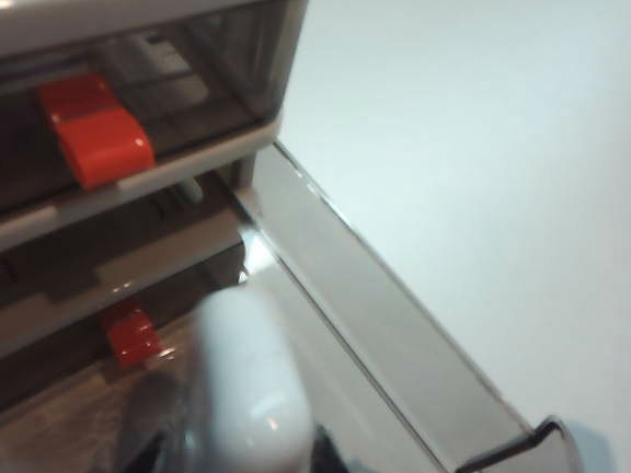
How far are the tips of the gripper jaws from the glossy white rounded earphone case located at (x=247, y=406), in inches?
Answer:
0.6 in
